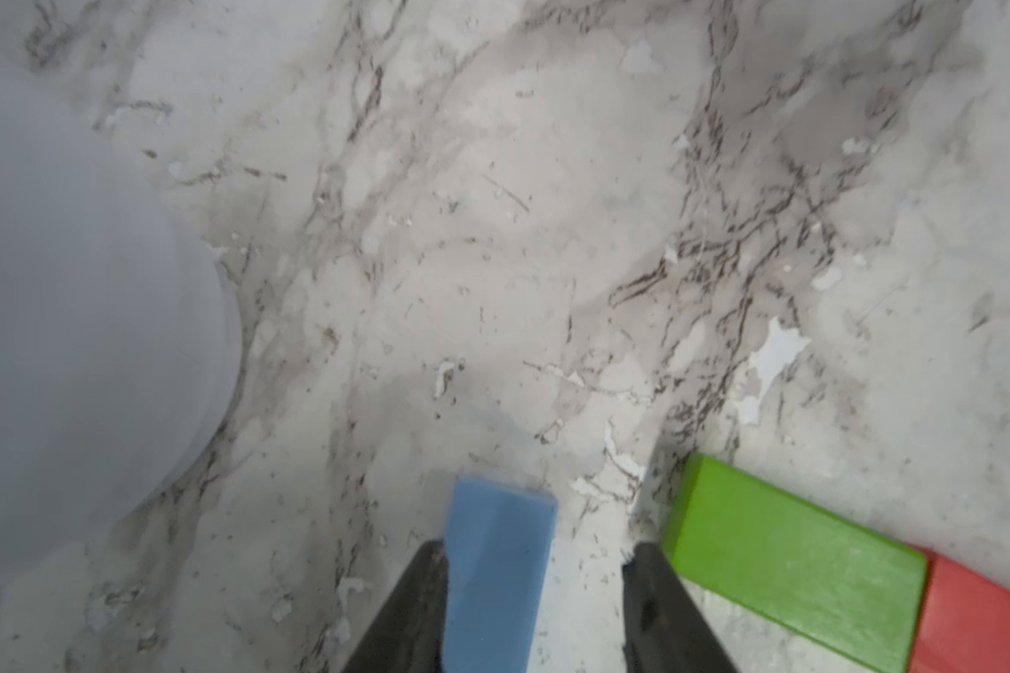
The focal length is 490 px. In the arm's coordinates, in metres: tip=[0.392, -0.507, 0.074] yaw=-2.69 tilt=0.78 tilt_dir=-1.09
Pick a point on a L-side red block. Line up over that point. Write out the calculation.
L-side red block: pixel (999, 655)
Spot straight below the gripper: (537, 533)
Error right in the picture ≈ 0.113 m
Error up in the picture ≈ -0.025 m
Picture right, in the arm's axes = (cos(yaw), sin(yaw)) = (cos(-2.69), sin(-2.69)) = (-0.900, -0.436)
Picture up, in the arm's axes = (-sin(yaw), cos(yaw)) = (0.436, -0.900)
Move = error right * picture right + error up * picture up = 0.113 * (-0.900, -0.436) + (-0.025) * (0.436, -0.900) = (-0.113, -0.027) m
Goal = tip + move = (0.392, -0.507) + (-0.113, -0.027) = (0.279, -0.534) m
Distance to move = sqrt((-0.113)^2 + (-0.027)^2) = 0.116 m
Lined up already (within 0.02 m)? 0.116 >= 0.02, so no
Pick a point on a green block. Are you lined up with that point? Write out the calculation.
Green block: pixel (785, 559)
Spot straight below the gripper: (537, 533)
Error right in the picture ≈ 0.064 m
Error up in the picture ≈ -0.005 m
Picture right, in the arm's axes = (cos(yaw), sin(yaw)) = (cos(-2.69), sin(-2.69)) = (-0.900, -0.436)
Picture up, in the arm's axes = (-sin(yaw), cos(yaw)) = (0.436, -0.900)
Move = error right * picture right + error up * picture up = 0.064 * (-0.900, -0.436) + (-0.005) * (0.436, -0.900) = (-0.060, -0.023) m
Goal = tip + move = (0.392, -0.507) + (-0.060, -0.023) = (0.332, -0.530) m
Distance to move = sqrt((-0.060)^2 + (-0.023)^2) = 0.064 m
Lined up (within 0.02 m)? 0.064 >= 0.02, so no
